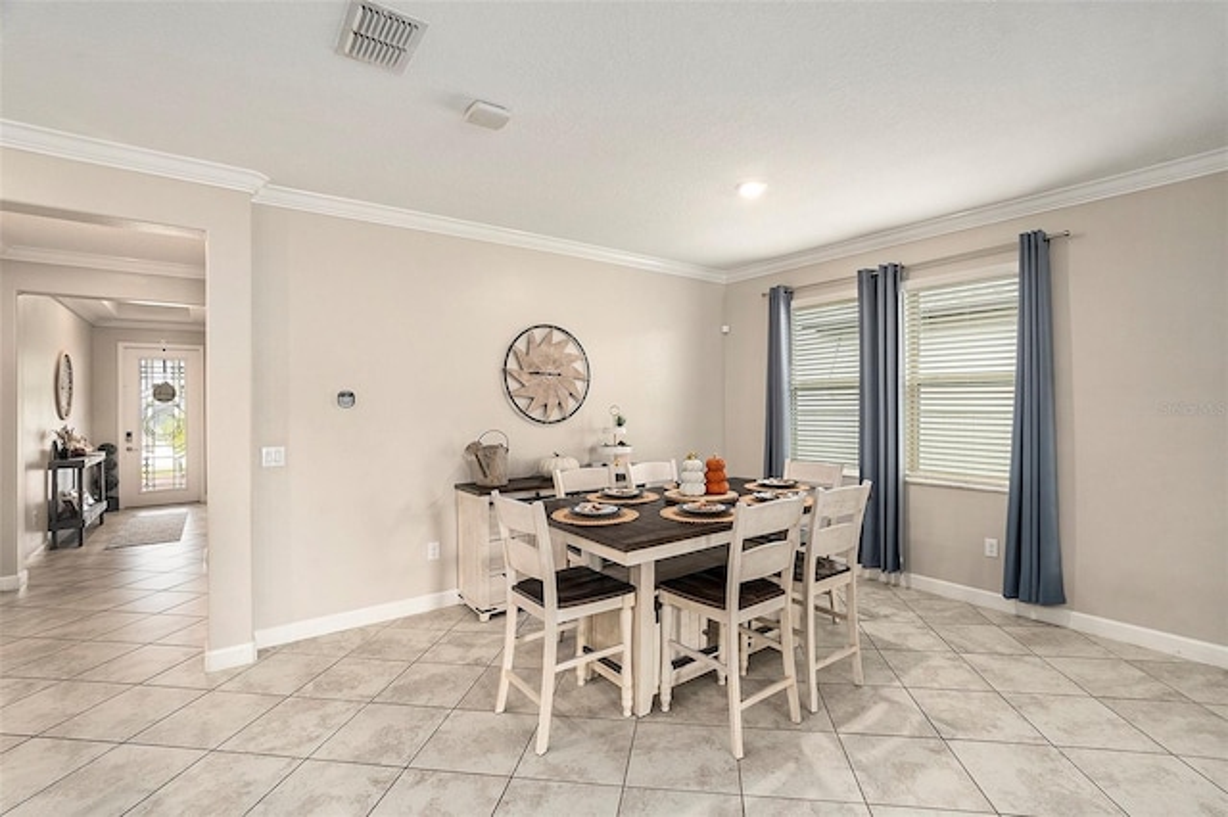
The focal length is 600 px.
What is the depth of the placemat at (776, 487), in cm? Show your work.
Edge pixels: (744, 487), (809, 487)
True size ≈ 38.2 cm
Size in pixels = 809 - 744 = 65 px
Depth = focal length × true size / size in pixels = 600 × 38.2 / 65 = 352.6 cm
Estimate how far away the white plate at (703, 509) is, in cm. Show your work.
Edge pixels: (679, 509), (729, 509)
True size ≈ 23.9 cm
Size in pixels = 729 - 679 = 50 px
Depth = focal length × true size / size in pixels = 600 × 23.9 / 50 = 286.8 cm
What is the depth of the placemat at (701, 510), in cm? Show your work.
Edge pixels: (659, 511), (733, 512)
True size ≈ 34.1 cm
Size in pixels = √((733 - 659)² + (512 - 511)²) = 74 px
Depth = focal length × true size / size in pixels = 600 × 34.1 / 74 = 276.5 cm
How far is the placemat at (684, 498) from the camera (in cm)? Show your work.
Edge pixels: (663, 495), (739, 496)
True size ≈ 40.5 cm
Size in pixels = √((739 - 663)² + (496 - 495)²) = 76 px
Depth = focal length × true size / size in pixels = 600 × 40.5 / 76 = 319.7 cm
